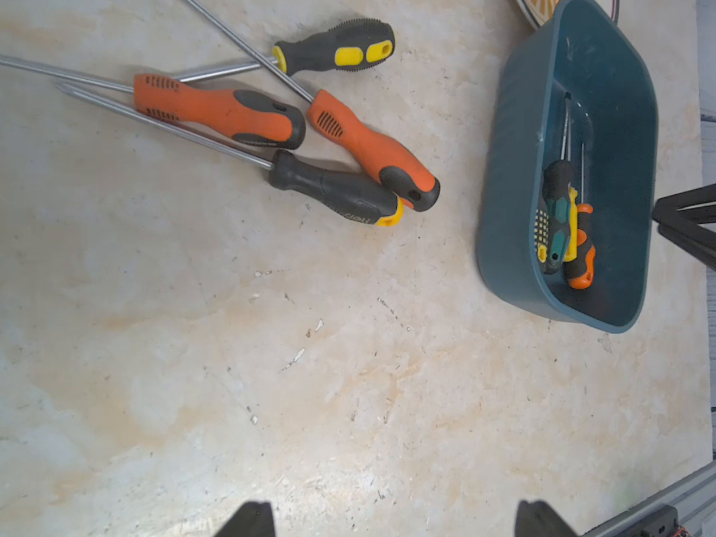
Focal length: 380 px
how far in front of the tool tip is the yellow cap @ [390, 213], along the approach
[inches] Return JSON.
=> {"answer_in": 7.1}
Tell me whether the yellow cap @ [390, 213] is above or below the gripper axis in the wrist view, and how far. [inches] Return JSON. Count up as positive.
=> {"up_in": 0.8}
